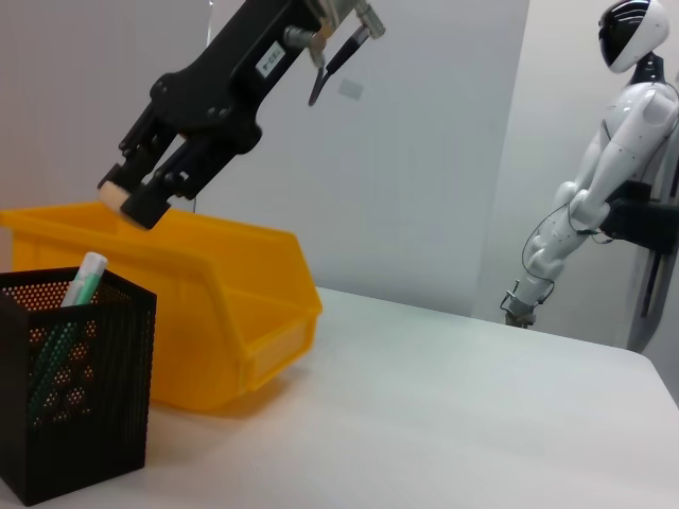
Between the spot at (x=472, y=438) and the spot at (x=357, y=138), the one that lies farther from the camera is the spot at (x=357, y=138).
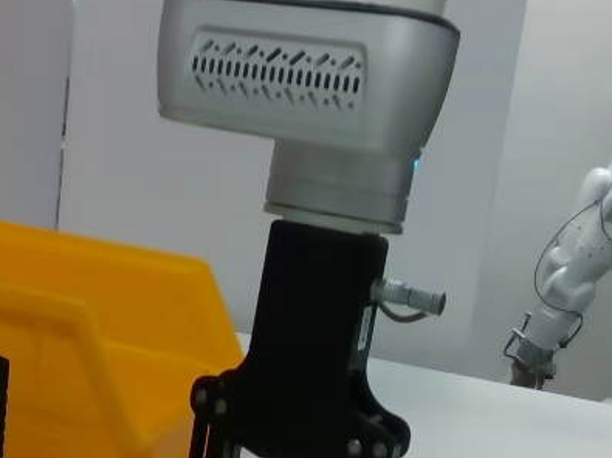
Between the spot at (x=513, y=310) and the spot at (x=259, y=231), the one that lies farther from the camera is the spot at (x=513, y=310).
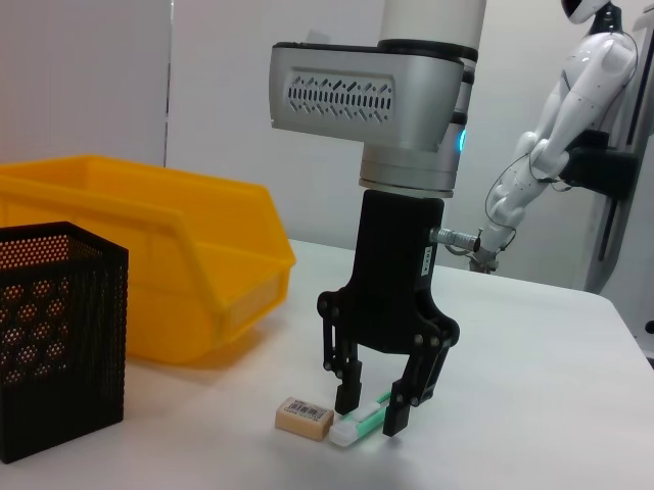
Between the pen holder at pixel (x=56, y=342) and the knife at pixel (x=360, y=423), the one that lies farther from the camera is the knife.
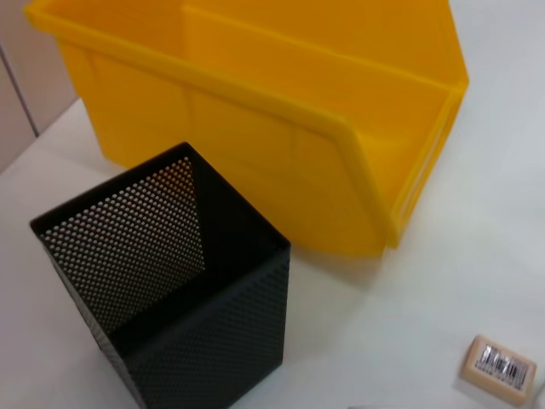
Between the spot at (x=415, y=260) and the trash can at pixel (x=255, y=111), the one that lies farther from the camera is the spot at (x=415, y=260).
